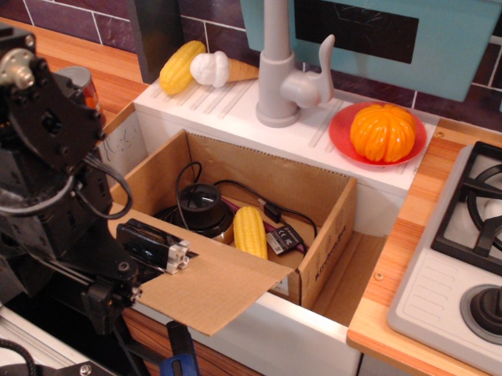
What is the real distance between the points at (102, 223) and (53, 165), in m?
0.068
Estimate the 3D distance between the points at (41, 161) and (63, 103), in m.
0.024
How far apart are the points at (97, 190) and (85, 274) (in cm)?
4.7
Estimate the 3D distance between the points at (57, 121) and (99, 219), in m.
0.082
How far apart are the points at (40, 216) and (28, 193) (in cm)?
1.6
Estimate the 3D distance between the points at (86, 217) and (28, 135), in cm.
8.1
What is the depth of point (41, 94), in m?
0.172
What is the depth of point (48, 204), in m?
0.205
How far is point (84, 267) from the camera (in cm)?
23.7
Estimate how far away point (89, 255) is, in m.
0.242
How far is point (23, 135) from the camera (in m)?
0.171
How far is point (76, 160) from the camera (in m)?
0.207
